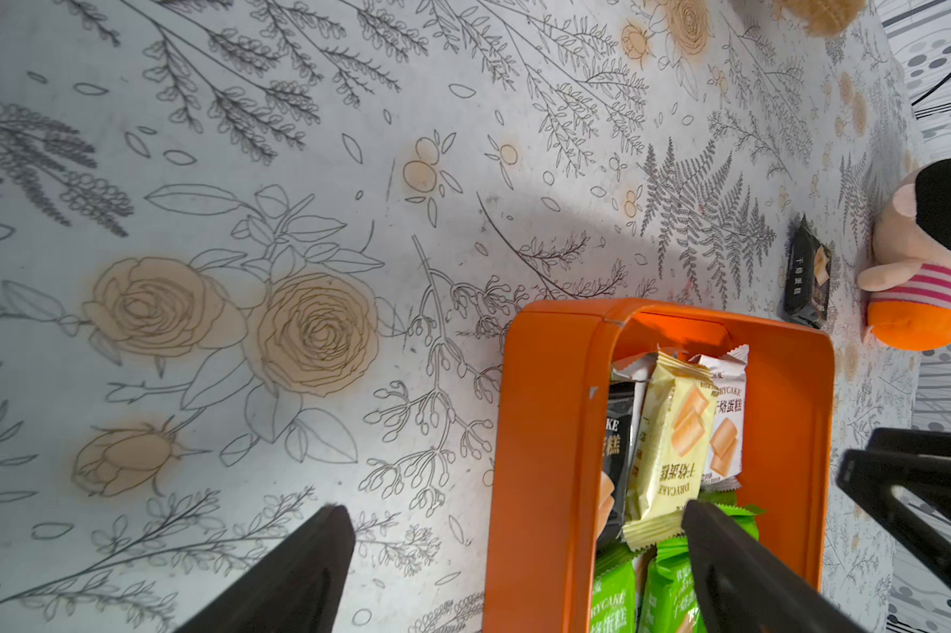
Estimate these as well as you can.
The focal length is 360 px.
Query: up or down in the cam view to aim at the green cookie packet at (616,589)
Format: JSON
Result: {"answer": "down"}
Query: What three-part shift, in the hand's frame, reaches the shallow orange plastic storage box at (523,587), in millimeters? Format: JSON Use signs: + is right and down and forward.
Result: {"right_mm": 5, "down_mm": 61, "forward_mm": 16}
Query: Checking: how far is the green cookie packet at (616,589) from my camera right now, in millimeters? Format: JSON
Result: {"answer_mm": 157}
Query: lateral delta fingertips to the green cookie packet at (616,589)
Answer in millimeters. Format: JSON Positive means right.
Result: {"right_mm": 47}
